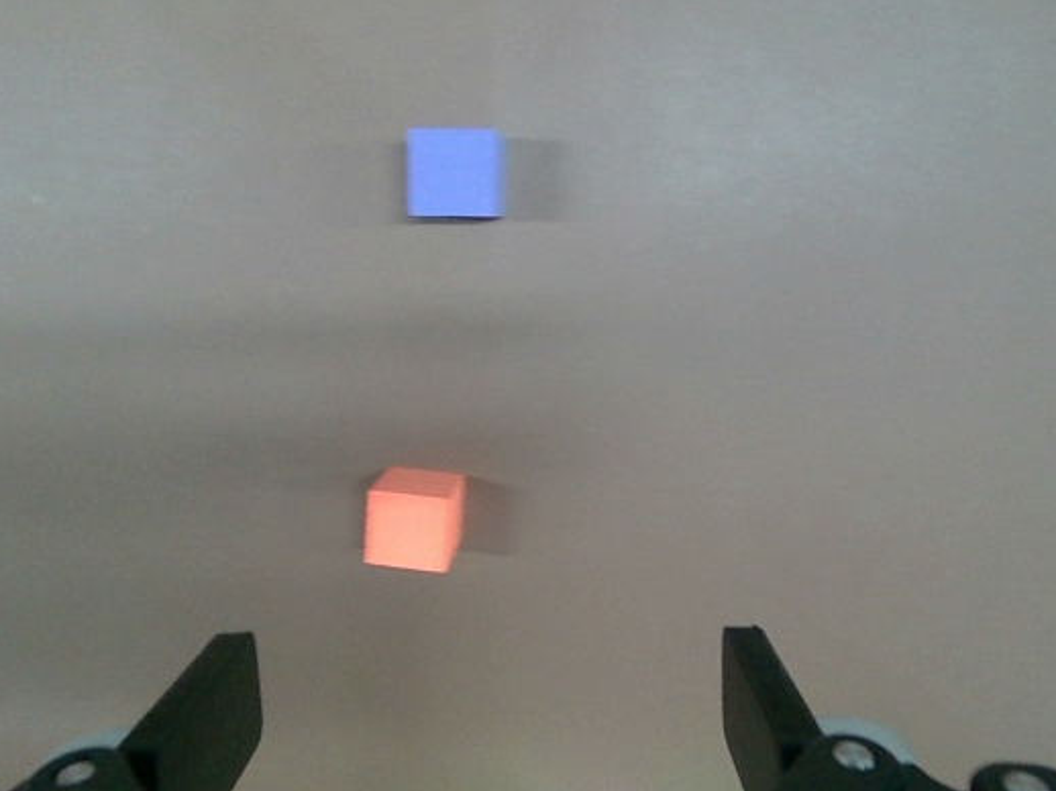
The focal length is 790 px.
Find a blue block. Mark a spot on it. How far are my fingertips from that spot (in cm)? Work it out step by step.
Where the fingertips would meet: pixel (491, 643), depth ~ 16.4 cm
Blue block: pixel (453, 164), depth ~ 54.4 cm
Ahead = object depth - fingertip depth = 54.4 - 16.4 = 38.0 cm
Right of the fingertips ~ -5.1 cm
Down from the fingertips ~ -19.2 cm
Distance = sqrt(ahead**2 + right**2 + down**2) = sqrt(38.0**2 + (-5.1)**2 + (-19.2)**2) = 42.9 cm
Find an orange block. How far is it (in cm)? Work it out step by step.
Pixel: (412, 504)
Opposite edges: (409, 567), (419, 470)
Apparent size = sqrt((419 - 409)**2 + (567 - 470)**2) = 98 px
Physical size ~ 7.7 cm
Depth = focal length * physical size / apparent size = 790 * 7.7 / 98 = 62.1 cm
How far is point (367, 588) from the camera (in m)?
0.679
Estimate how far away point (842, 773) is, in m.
0.100
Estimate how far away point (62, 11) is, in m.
0.609
